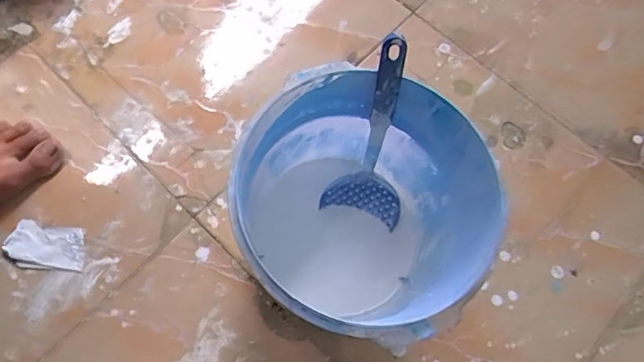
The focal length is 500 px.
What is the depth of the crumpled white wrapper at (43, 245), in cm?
55.7
